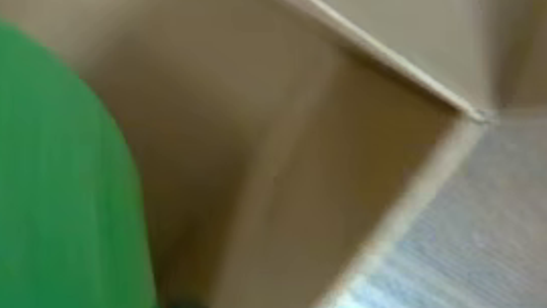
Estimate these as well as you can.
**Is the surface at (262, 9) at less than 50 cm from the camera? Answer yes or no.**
Yes.

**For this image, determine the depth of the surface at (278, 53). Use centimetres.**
25.3 cm.

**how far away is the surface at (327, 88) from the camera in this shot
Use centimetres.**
26.0 cm.

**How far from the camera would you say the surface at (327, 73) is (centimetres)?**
26.0 cm.

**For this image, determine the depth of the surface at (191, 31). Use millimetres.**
242 mm.

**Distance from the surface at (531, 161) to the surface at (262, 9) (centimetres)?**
12.9 cm.

